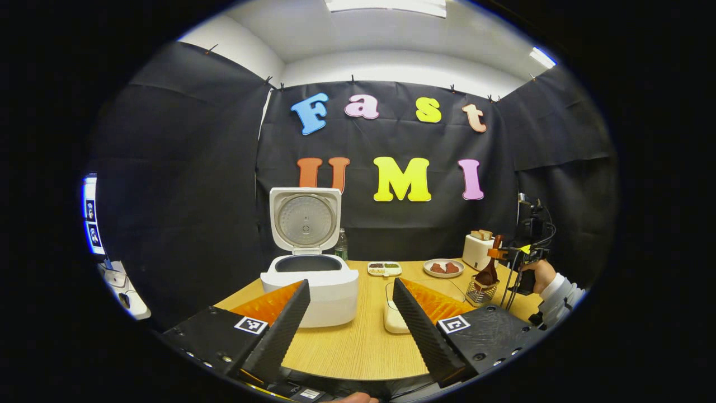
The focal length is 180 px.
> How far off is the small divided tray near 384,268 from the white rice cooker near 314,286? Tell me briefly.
About 0.527 metres.
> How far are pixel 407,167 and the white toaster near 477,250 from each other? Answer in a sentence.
It's about 0.664 metres.
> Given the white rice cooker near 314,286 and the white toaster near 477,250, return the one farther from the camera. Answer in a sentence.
That's the white toaster.
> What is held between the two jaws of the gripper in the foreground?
Nothing that can be clearly seen
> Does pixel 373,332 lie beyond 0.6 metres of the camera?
No
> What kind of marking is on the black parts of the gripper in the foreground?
Each side has a square black-and-white marker, like a simple printed code.
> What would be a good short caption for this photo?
Gripper facing a tabletop kitchen setup
